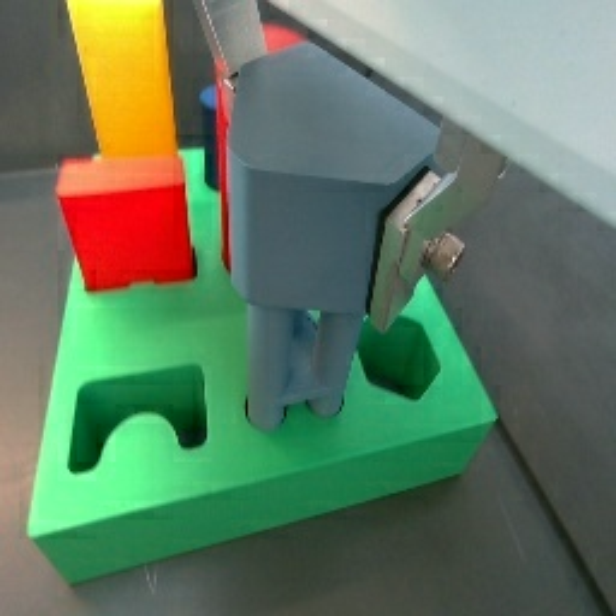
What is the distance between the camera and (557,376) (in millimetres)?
242

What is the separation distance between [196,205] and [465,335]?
0.714 feet

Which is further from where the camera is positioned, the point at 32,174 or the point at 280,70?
the point at 32,174

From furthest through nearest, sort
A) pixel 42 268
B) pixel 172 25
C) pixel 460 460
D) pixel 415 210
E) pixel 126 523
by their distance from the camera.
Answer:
1. pixel 172 25
2. pixel 42 268
3. pixel 460 460
4. pixel 126 523
5. pixel 415 210

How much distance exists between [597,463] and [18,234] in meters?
0.438

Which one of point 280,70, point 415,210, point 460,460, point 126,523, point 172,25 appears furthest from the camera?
point 172,25

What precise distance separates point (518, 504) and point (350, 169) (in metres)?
0.219

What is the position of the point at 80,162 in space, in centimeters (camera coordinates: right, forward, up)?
(-12.1, 20.4, 6.0)

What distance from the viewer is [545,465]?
0.234 meters

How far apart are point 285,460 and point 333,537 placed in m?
0.059

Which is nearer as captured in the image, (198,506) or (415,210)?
(415,210)

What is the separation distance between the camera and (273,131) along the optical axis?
10.6 centimetres

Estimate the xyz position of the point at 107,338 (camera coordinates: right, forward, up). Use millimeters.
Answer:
(-107, 206, -12)

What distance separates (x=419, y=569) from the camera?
0.208 metres

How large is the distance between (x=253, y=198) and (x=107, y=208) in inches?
5.30

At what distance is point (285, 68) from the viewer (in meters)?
0.129

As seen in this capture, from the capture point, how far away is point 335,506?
0.217 meters

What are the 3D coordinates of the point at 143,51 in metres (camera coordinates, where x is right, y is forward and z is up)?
(-0.095, 0.223, 0.115)

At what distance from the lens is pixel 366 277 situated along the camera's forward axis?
0.119 m

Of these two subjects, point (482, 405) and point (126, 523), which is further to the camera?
point (482, 405)

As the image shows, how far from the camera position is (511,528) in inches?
8.88

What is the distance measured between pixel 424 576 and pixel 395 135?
18.2 centimetres

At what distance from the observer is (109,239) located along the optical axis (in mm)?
209
